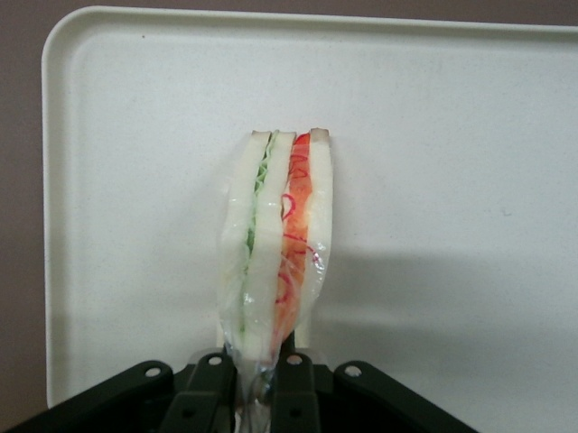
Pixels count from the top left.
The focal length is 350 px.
In this image, the depth of pixel (205, 50) is roughly 21 cm.
Along the camera's viewing axis, the sandwich located at (278, 244) is 15 cm out.
The tray located at (452, 161) is at a depth of 21 cm.
Seen from the camera, pixel (390, 157) lies at a depth of 21 cm.
From the viewpoint of this photo, pixel (425, 348) is 22 cm away.
